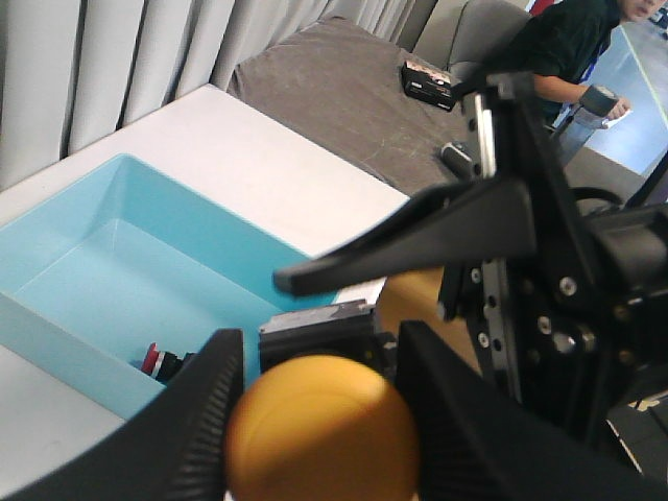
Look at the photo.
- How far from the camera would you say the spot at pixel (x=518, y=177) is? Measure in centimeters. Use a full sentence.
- Measured from the camera, the spot at pixel (x=518, y=177) is 17.1 cm away.
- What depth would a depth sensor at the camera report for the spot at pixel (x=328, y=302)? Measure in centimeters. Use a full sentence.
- By my estimate, the spot at pixel (x=328, y=302) is 61.8 cm from the camera.
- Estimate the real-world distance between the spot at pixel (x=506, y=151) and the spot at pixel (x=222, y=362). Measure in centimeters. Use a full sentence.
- Going straight from the spot at pixel (x=506, y=151) to the spot at pixel (x=222, y=362) covers 12.1 cm.
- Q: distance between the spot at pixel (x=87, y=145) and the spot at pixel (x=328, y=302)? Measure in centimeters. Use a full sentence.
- A straight line from the spot at pixel (x=87, y=145) to the spot at pixel (x=328, y=302) would be 43.3 cm long.
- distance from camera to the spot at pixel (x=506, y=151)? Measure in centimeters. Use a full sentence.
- Relative to the camera, the spot at pixel (x=506, y=151) sits at a depth of 17.3 cm.
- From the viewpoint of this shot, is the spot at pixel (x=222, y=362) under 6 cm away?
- no
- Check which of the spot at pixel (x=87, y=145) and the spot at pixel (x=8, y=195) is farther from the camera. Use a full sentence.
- For the spot at pixel (x=87, y=145) versus the spot at pixel (x=8, y=195), the deeper object is the spot at pixel (x=87, y=145).
